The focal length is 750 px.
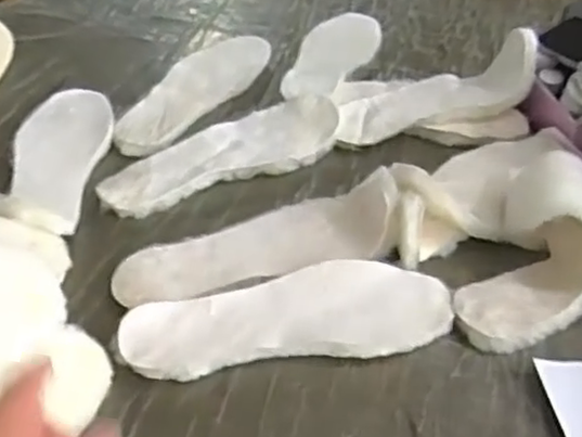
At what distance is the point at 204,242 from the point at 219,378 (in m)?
0.144

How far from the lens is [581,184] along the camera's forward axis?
0.648 meters

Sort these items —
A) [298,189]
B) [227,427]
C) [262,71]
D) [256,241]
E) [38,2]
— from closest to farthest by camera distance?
1. [227,427]
2. [256,241]
3. [298,189]
4. [262,71]
5. [38,2]

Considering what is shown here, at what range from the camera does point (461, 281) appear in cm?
67.4

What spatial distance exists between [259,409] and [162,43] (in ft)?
1.973

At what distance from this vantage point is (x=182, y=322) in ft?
1.988

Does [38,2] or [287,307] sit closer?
[287,307]

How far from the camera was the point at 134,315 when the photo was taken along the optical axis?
60.5cm

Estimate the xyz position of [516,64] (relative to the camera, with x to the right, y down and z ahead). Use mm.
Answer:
(258, -176, 848)

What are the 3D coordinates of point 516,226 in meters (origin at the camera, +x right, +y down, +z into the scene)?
(0.207, 0.007, 0.681)

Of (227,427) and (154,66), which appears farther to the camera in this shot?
(154,66)

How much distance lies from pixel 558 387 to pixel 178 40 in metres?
0.686

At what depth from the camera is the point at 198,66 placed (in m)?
0.914

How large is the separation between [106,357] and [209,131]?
1.070 ft

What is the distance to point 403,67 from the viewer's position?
968 mm

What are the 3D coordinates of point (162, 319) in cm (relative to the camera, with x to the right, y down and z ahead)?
(-10.4, 8.1, 60.3)

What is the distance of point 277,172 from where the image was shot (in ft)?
2.576

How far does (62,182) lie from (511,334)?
45.4 cm

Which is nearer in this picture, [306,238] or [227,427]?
[227,427]

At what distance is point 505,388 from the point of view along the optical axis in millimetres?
584

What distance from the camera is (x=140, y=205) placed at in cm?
73.5

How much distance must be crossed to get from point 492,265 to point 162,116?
0.394 meters

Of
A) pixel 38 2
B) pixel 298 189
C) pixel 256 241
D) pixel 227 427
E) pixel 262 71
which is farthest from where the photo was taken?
pixel 38 2
